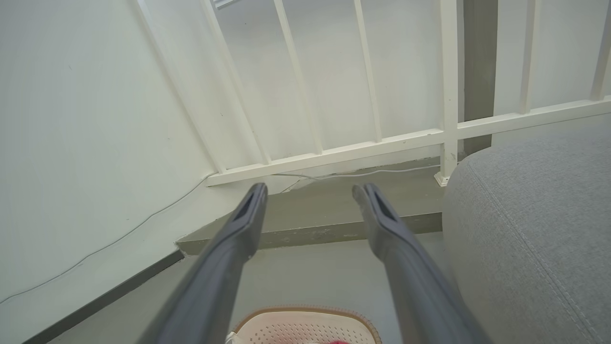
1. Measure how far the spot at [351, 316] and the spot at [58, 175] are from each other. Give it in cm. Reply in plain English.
The direct distance between the spot at [351, 316] and the spot at [58, 175] works out to 89.2 centimetres.
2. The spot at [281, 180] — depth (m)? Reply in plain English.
Along the camera's viewing axis, the spot at [281, 180] is 1.104 metres out.
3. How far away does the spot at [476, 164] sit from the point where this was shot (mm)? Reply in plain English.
The camera sees the spot at [476, 164] at a depth of 403 millimetres.
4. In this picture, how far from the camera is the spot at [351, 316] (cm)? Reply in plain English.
The camera sees the spot at [351, 316] at a depth of 41.8 centimetres.
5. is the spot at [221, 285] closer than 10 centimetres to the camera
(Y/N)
Y
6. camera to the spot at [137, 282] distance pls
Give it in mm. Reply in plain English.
The range from the camera to the spot at [137, 282] is 855 millimetres.
